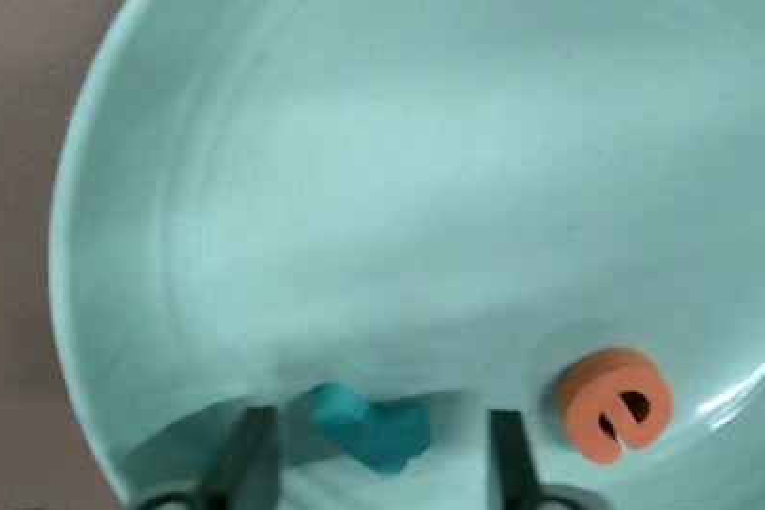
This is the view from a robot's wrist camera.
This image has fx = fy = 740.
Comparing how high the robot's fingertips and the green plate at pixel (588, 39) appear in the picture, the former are lower.
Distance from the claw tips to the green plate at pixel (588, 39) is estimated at 99 mm.
